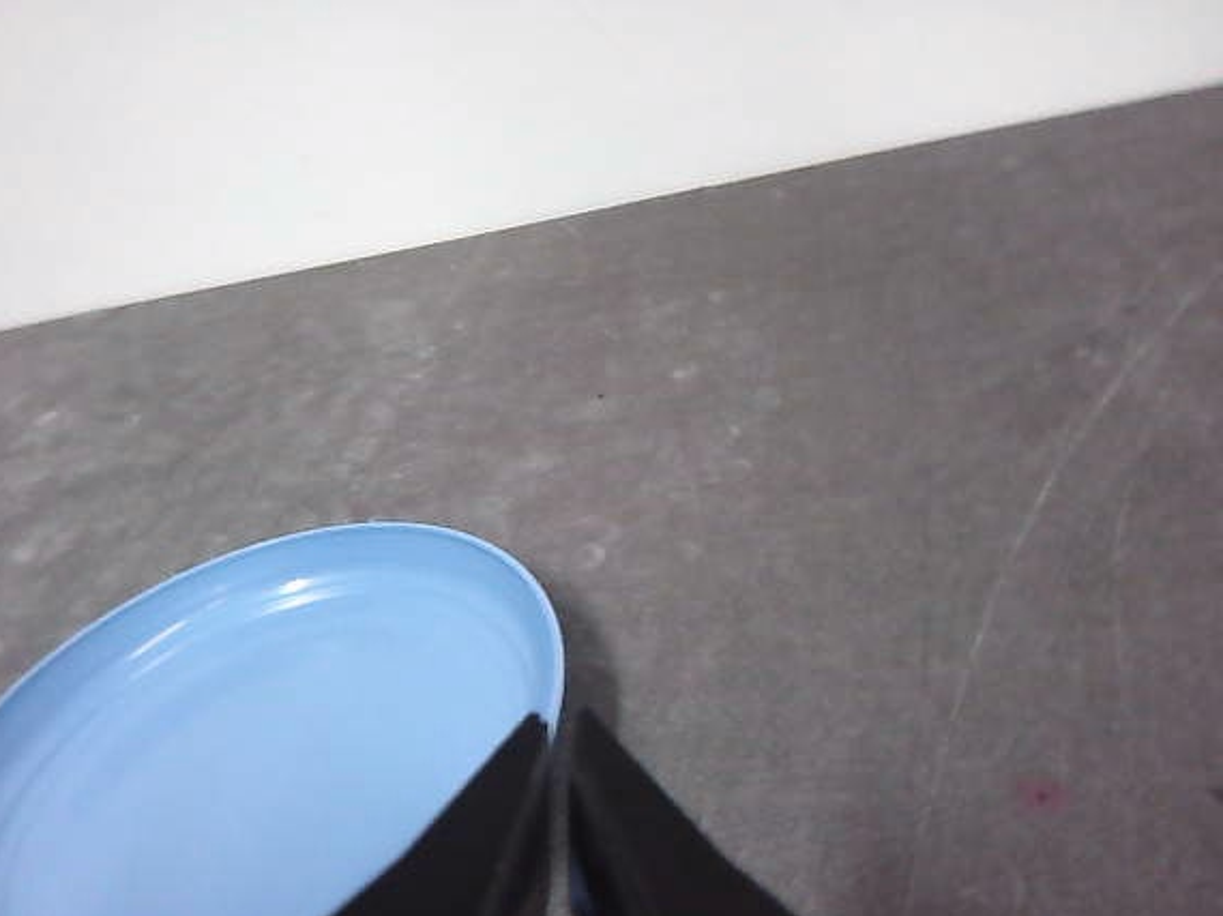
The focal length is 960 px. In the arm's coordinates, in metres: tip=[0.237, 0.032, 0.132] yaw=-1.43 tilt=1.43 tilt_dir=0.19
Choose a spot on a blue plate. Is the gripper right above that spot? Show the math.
Blue plate: at (196, 781)
Where the gripper would land: below the picture
Offset right in the picture ≈ -0.148 m
Offset up in the picture ≈ 0.129 m
Picture right, in the arm's axes = (cos(yaw), sin(yaw)) = (cos(-1.43), sin(-1.43)) = (0.140, -0.990)
Picture up, in the arm's axes = (-sin(yaw), cos(yaw)) = (0.990, 0.140)
Move = offset right · picture right + offset up · picture up = -0.148 · (0.140, -0.990) + 0.129 · (0.990, 0.140) = (0.107, 0.165) m
Goal = tip + move = (0.237, 0.032) + (0.107, 0.165) = (0.344, 0.197) m
Length of the move = √(0.107² + 0.165²) = 0.197 m
Lined up (within 0.02 m)? 0.197 ≥ 0.02, so no
